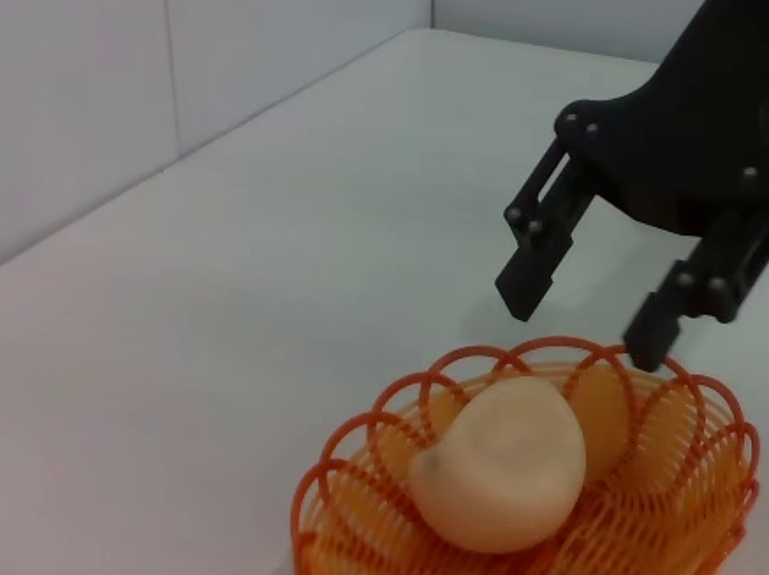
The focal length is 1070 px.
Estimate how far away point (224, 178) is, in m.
0.645
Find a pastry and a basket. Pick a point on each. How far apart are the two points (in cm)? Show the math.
Pastry: pixel (500, 466), depth ≈ 36.4 cm
Basket: pixel (683, 542), depth ≈ 37.3 cm
Difference in the image plane ≈ 6.9 cm
Depth difference = 37.3 − 36.4 = 0.9 cm
Distance = √(difference in the image plane² + depth difference²) = √(6.9² + 0.9²) = 7.0 cm
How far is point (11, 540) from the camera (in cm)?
37.3
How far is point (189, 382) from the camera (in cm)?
46.0
